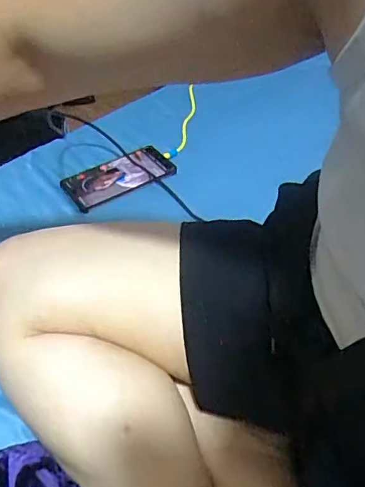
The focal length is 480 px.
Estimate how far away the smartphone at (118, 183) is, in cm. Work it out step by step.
Edges: (69, 198), (165, 157)
Physical span parallel to the image plane ≈ 16.2 cm
Span in the image = √((165 − 69)² + (198 − 157)²) = 104 px
Distance from the camera = focal length × physical span / span in the image = 480 × 16.2 / 104 = 74.8 cm
